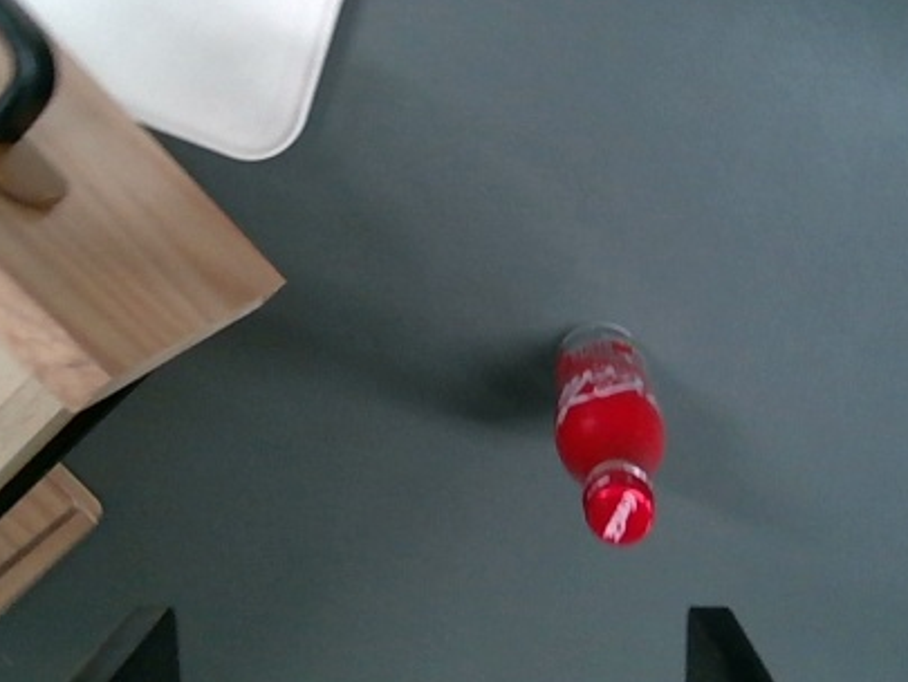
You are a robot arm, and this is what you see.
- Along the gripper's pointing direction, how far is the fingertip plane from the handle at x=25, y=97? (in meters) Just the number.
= 0.093
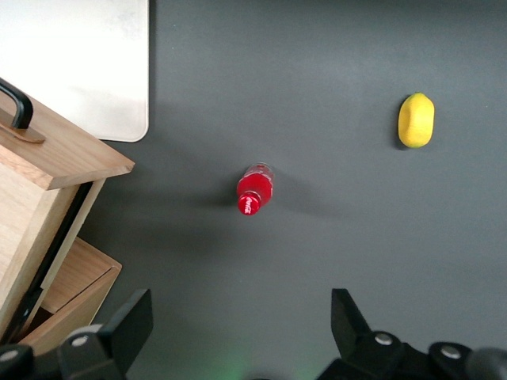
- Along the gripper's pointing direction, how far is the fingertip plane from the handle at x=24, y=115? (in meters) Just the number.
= 0.151
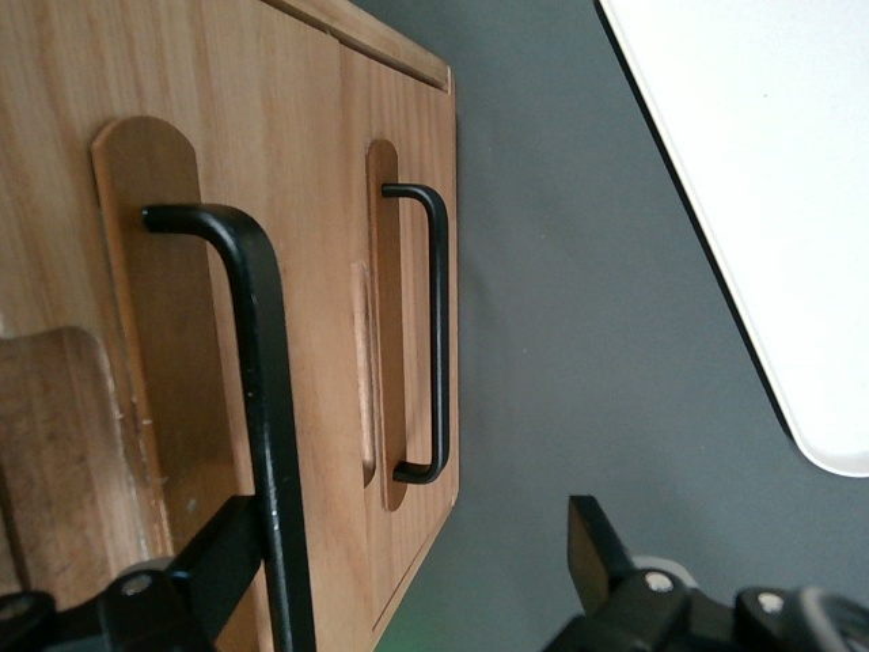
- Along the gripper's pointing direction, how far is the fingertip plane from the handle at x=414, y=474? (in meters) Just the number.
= 0.142
